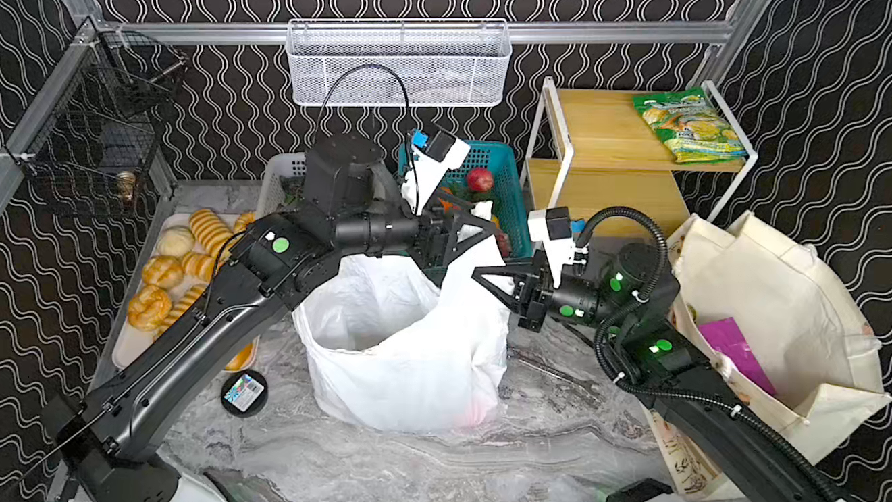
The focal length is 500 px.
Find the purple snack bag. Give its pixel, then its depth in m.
(726, 334), 0.811 m
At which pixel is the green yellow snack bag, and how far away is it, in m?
(693, 131), 0.801 m
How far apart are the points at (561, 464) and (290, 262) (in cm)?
64.1
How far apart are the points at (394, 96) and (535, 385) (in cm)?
58.7
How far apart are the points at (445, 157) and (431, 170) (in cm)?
2.0
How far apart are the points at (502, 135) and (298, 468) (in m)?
0.820
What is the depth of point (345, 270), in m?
0.769
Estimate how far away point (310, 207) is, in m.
0.488
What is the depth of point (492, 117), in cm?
113.2
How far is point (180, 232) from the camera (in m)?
1.080
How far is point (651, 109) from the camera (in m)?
0.844
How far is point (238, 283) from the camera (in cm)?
45.3
